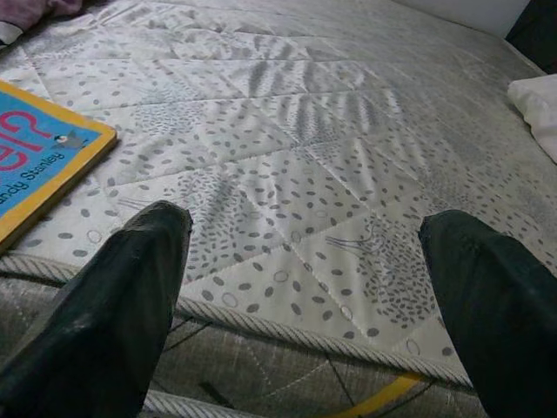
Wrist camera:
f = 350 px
- i need the depth for the point at column 204, row 105
A) 310.9 cm B) 38.3 cm C) 77.0 cm D) 154.7 cm
- B
- Give me the direct distance from the point at column 358, row 241 to the point at column 289, row 204.
A) 0.6 cm B) 3.0 cm C) 6.6 cm D) 1.4 cm
- C
- Tell me which of the point at column 395, row 25 and the point at column 99, row 257 sits nearer to the lens.
A) the point at column 99, row 257 B) the point at column 395, row 25
- A
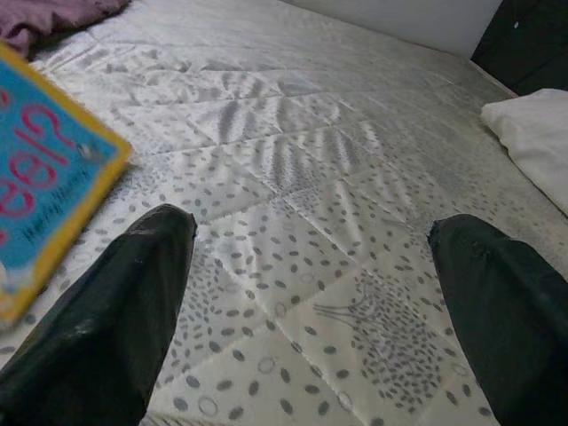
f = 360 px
- i need the depth for the point at column 143, row 383
A) 7.1 cm B) 13.0 cm
- A
- Give me the direct distance from the point at column 90, row 335 to the point at column 109, row 252.
A) 7.4 cm B) 3.0 cm C) 4.7 cm D) 1.9 cm
- D
- Tell me which of the point at column 82, row 180 and the point at column 90, row 335 sits nearer to the lens.
A) the point at column 82, row 180 B) the point at column 90, row 335
- B
